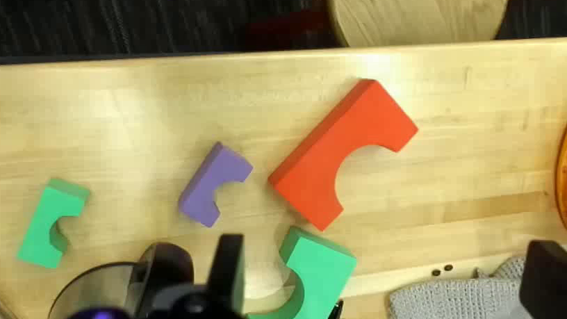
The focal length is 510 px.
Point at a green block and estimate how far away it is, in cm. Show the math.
Position in the image: (62, 199)
Endpoints: (36, 263), (70, 183)
Size in pixels = √((70 − 36)² + (263 − 183)²) = 87 px
Real size ≈ 8.1 cm
Distance = focal length × real size ÷ size in pixels = 510 × 8.1 ÷ 87 = 47.5 cm
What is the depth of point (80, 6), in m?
1.351
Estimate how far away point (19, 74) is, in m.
0.469
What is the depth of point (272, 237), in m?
0.576
